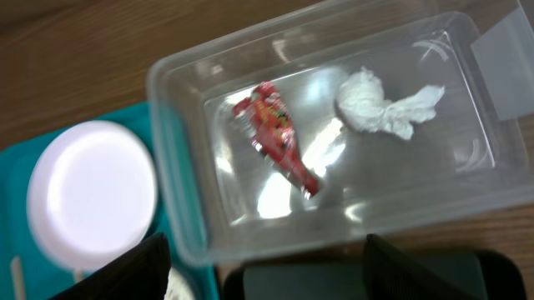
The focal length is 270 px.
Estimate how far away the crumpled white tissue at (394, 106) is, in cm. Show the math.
Physical span: about 9.7 cm
Opposite edges: (337, 93), (434, 116)
Span in the image = sqrt((434 - 337)^2 + (116 - 93)^2) = 100 px
Depth = focal length * physical span / span in the image = 270 * 9.7 / 100 = 26.2 cm
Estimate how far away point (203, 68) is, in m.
0.27
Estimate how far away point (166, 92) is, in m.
0.26
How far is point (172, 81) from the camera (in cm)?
26.1
